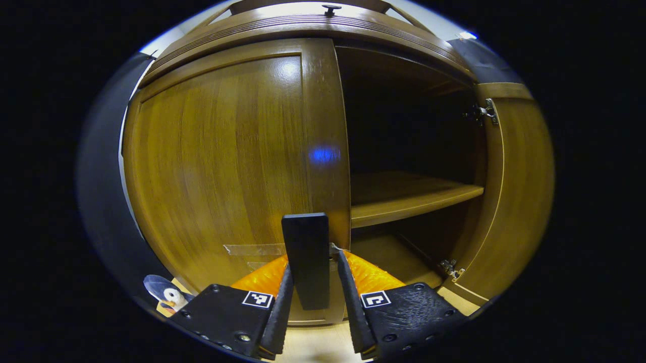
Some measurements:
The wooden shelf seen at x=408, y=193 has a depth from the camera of 18.3 cm.
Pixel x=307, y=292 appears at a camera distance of 11.5 cm.
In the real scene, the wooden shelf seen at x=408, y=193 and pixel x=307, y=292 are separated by 17.1 cm, point to point.
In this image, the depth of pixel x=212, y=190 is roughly 11.9 cm.
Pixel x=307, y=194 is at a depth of 13.0 cm.
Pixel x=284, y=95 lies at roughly 11.0 cm from the camera.
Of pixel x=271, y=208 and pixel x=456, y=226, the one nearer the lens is pixel x=271, y=208.
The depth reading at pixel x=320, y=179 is 12.6 cm.
